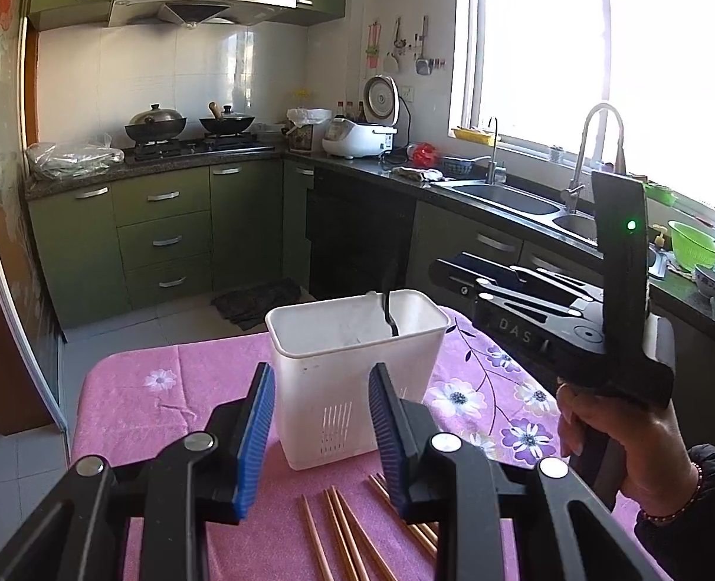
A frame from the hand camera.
Input: The pink flowered tablecloth at (129, 407) closer than 0.5 metres to the lens? (Y/N)
Output: Y
Input: From the viewpoint of this shot, is the white plastic bin at (300, 324) under 0.5 metres away? (Y/N)
Output: Y
Input: Which one is more distant from the lens: the sink counter at (501, 194) or point (551, 515)?
Output: sink counter at (501, 194)
Input: Checking: how far is point (315, 220) from my camera right now? (in metres) A rough figure will do.
Output: 1.6
Input: How far back from the lens is point (163, 148)? (in metres) A rough figure will do.
Output: 1.5
Input: dist the white plastic bin at (300, 324) to the sink counter at (501, 194)? (in metres) A rough figure will do.
Output: 1.3
Input: Next: point (112, 236) or point (271, 180), which is closer to the camera?
Output: point (112, 236)
